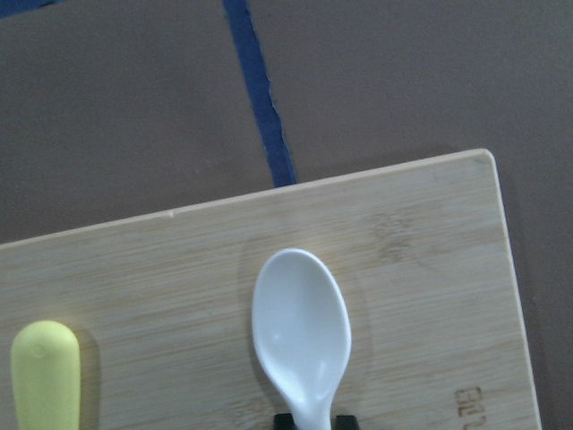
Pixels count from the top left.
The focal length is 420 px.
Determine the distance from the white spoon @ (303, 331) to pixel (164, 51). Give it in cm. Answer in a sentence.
Taking depth into account, the white spoon @ (303, 331) and pixel (164, 51) are 11.9 centimetres apart.
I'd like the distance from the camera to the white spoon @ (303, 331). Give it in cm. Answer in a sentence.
Relative to the camera, the white spoon @ (303, 331) sits at a depth of 14.6 centimetres.
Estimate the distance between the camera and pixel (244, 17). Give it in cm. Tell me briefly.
The scene depth at pixel (244, 17) is 16.4 centimetres.
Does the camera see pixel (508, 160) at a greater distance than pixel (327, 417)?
Yes
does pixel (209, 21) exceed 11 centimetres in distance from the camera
Yes
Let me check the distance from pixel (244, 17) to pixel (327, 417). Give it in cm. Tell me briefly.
Between pixel (244, 17) and pixel (327, 417), the distance is 15.2 centimetres.
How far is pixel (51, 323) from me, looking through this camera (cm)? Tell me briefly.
Pixel (51, 323) lies at roughly 14.4 centimetres from the camera.
